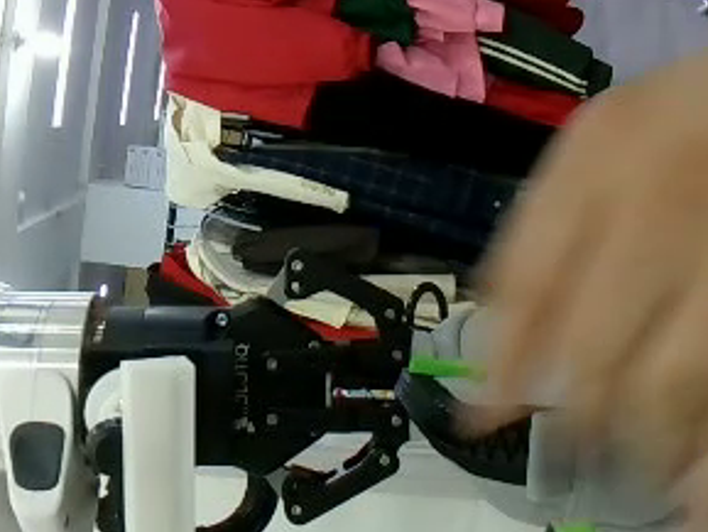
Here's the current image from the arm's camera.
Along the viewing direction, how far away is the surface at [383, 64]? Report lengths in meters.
Approx. 1.766 meters
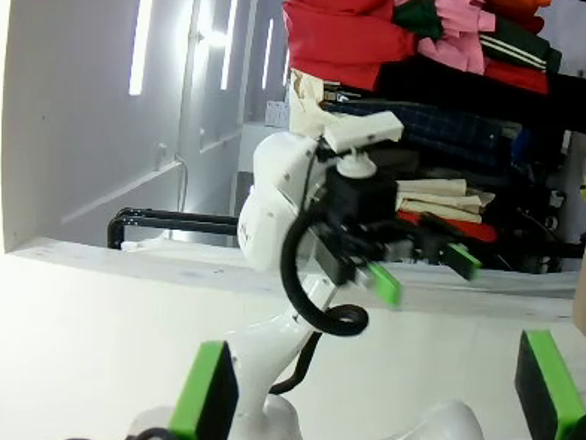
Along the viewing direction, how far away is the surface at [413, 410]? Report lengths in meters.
Approx. 1.935 meters
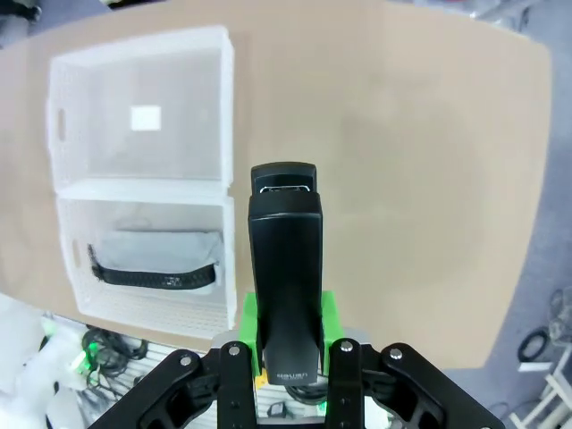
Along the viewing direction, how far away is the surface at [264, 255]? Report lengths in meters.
Approx. 0.112 meters
